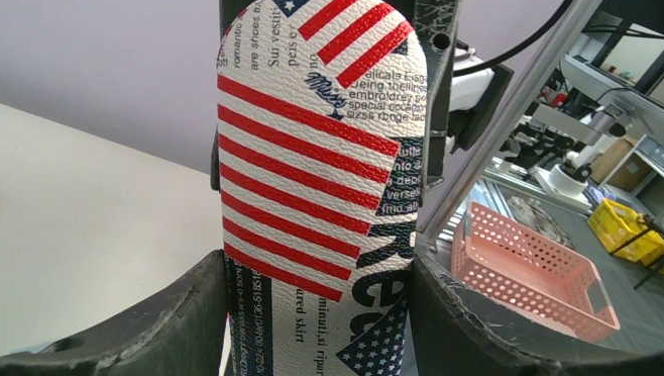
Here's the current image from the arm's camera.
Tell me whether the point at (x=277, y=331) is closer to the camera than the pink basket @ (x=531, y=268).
Yes.
